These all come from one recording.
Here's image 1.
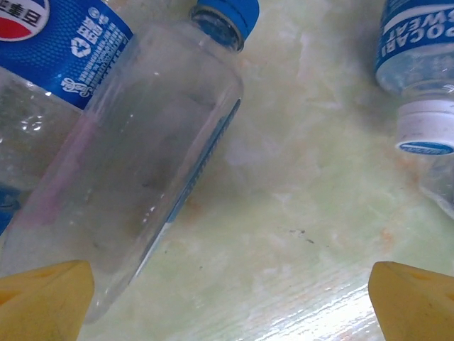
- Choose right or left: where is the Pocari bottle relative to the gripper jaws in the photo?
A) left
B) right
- A)
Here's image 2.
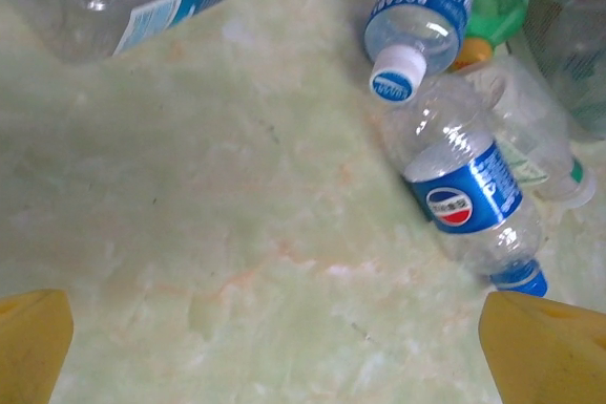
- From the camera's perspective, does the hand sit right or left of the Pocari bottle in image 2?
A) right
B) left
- B)
